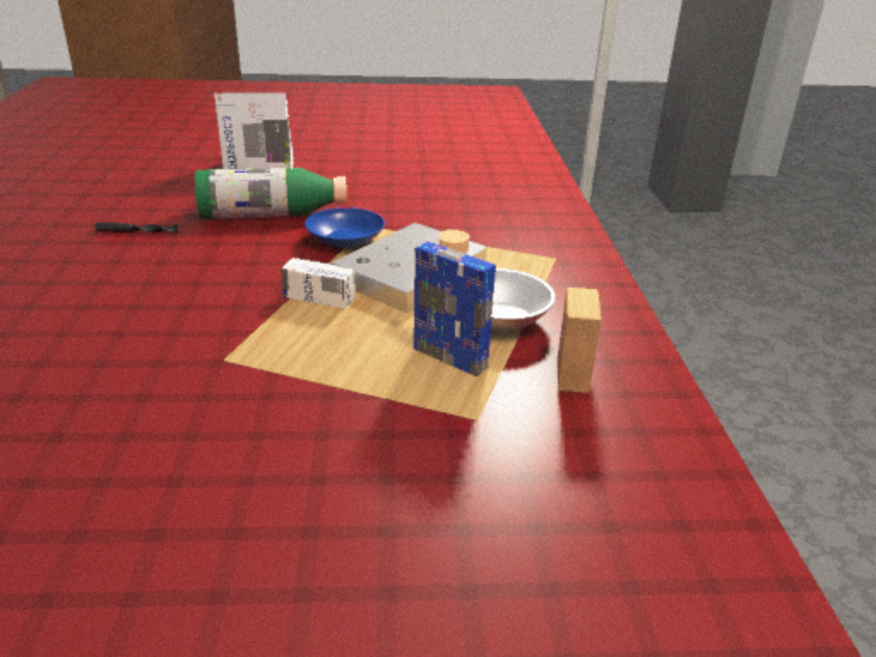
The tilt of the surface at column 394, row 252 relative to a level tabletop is 0°.
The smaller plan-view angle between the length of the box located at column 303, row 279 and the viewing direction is 74°.
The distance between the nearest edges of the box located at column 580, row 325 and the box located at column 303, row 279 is 19 centimetres.
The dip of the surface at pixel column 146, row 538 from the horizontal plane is 0°.
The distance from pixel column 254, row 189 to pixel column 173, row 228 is 9 centimetres.
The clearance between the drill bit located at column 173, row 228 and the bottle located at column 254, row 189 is 3 centimetres.
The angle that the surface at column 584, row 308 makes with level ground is 1°.
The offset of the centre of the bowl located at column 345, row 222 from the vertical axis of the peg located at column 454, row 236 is 12 centimetres.
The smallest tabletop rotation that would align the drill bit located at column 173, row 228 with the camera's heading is 88°.
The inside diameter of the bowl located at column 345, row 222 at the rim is 8 centimetres.
